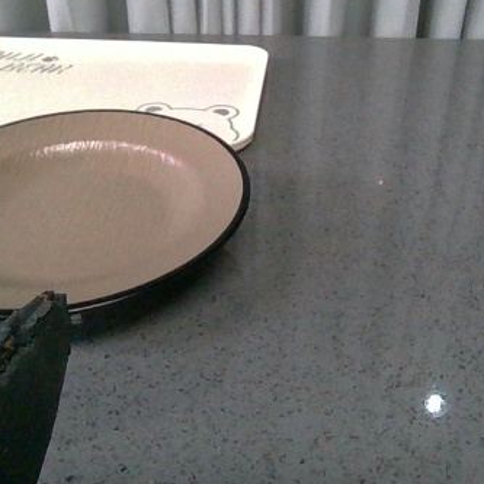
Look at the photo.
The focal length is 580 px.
* **the taupe plate @ 87,205 fingertip range:** 312 mm
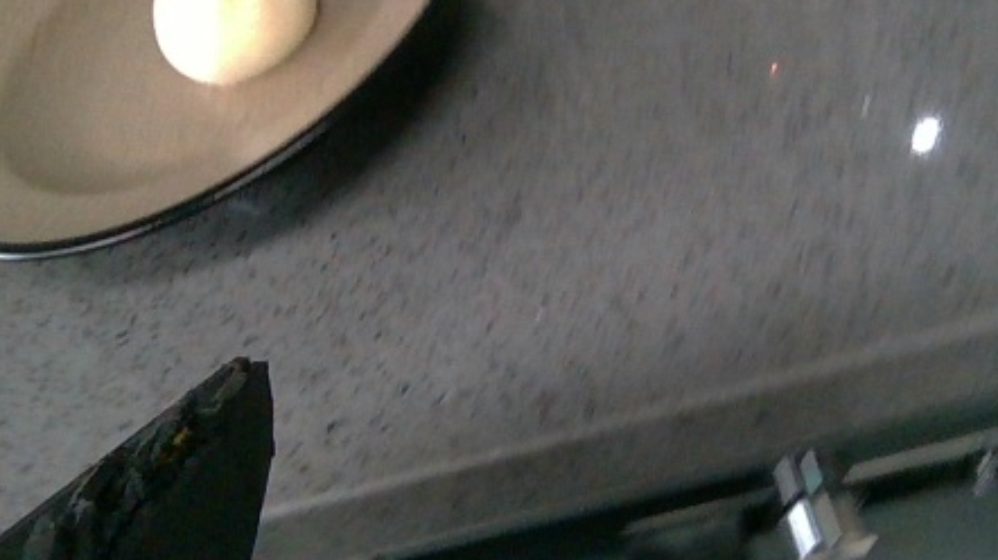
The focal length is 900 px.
* **the taupe plate @ 55,138 fingertip range:** 299 mm
